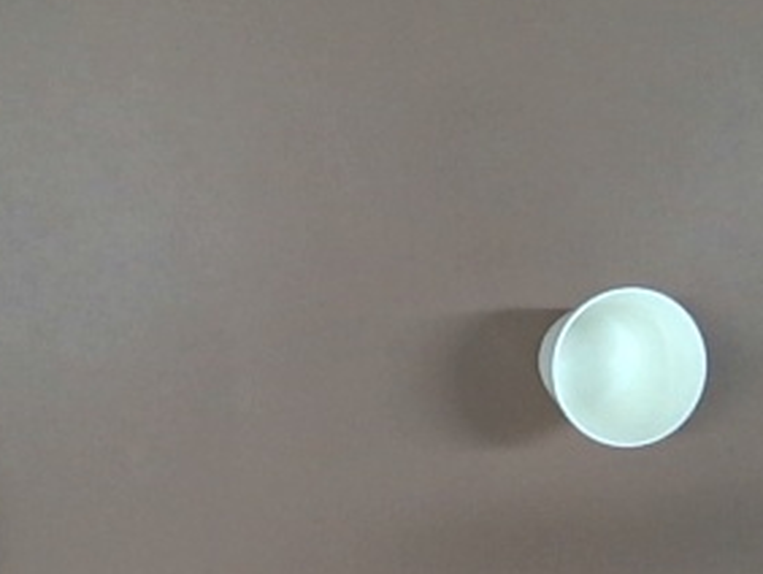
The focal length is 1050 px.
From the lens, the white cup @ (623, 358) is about 59.2cm away.
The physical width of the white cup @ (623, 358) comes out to 8.7cm.
